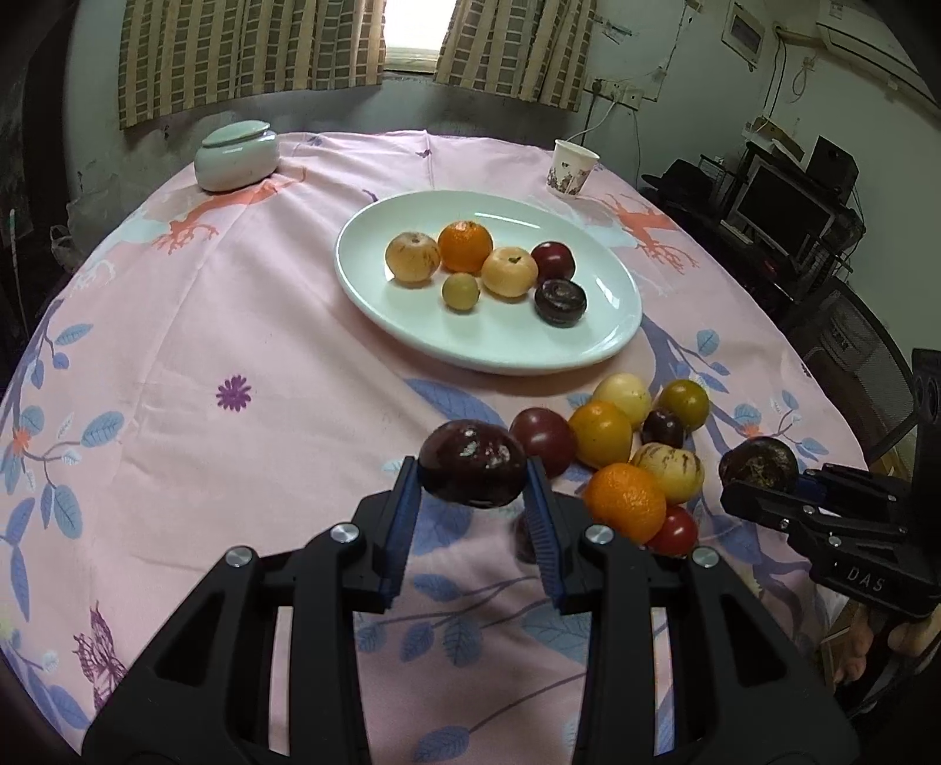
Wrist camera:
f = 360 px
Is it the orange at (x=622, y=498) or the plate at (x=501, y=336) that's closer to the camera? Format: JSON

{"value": "orange"}

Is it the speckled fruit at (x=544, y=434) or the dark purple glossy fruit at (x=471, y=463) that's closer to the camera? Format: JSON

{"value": "dark purple glossy fruit"}

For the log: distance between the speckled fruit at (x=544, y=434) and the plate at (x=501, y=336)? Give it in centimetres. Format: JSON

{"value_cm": 10.0}

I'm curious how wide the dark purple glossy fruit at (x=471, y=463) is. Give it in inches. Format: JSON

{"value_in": 1.3}

